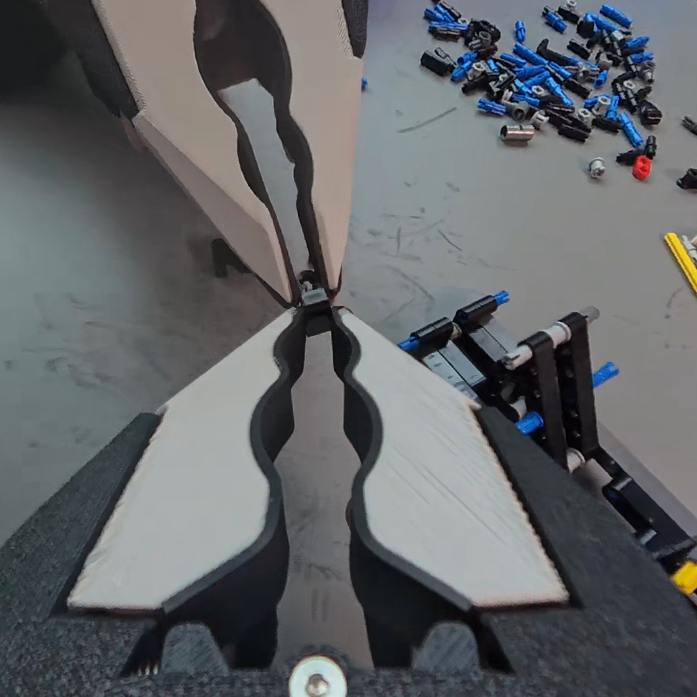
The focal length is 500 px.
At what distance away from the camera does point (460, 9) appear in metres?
0.340

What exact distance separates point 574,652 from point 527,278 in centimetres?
19.5

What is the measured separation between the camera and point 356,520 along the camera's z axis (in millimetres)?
74

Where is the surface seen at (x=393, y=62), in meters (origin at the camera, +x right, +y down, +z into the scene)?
(0.024, -0.164, 0.297)

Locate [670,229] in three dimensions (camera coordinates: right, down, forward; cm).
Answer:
(16.4, -6.1, 27.1)

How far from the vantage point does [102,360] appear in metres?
0.174

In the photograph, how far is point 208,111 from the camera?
13.2 cm

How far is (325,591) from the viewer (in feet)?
0.503

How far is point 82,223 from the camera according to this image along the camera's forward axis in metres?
0.201

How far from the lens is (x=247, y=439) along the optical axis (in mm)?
87

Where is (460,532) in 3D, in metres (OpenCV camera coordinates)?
(0.016, 0.027, 0.073)

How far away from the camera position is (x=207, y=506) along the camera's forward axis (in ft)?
0.245

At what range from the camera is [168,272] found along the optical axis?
0.649 feet
